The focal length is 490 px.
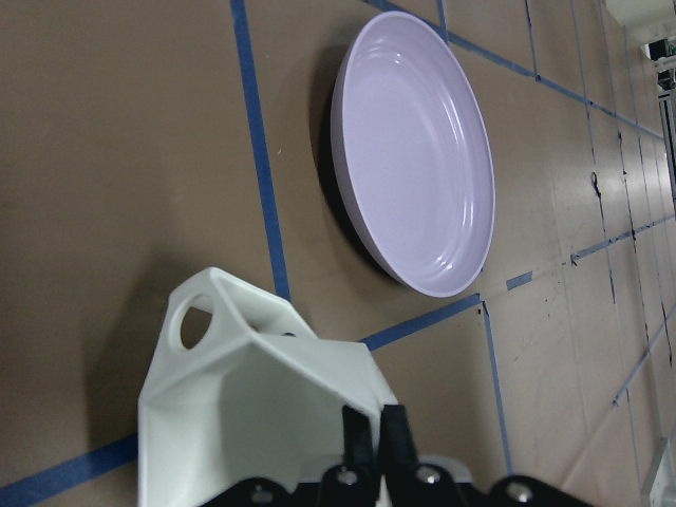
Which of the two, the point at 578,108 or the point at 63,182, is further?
the point at 578,108

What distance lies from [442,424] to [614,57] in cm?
100.6

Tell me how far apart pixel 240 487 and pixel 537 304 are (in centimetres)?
49.8

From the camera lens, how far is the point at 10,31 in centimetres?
17.5

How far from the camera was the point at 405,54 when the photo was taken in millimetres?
363

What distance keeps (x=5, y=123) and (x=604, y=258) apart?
833mm

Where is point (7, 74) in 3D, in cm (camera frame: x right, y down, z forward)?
(-11.9, -6.4, 17.3)

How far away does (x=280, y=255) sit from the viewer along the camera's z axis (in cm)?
26.3

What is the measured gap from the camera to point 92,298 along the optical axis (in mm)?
187

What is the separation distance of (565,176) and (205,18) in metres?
0.575

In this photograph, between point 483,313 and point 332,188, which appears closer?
point 332,188

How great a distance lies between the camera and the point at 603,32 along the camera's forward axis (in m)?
0.982

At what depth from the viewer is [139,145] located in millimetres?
208

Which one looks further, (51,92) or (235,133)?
(235,133)

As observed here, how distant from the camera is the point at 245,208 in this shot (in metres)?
0.248

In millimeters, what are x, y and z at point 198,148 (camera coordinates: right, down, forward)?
(-68, -49, 231)

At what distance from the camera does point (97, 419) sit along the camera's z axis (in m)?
0.184
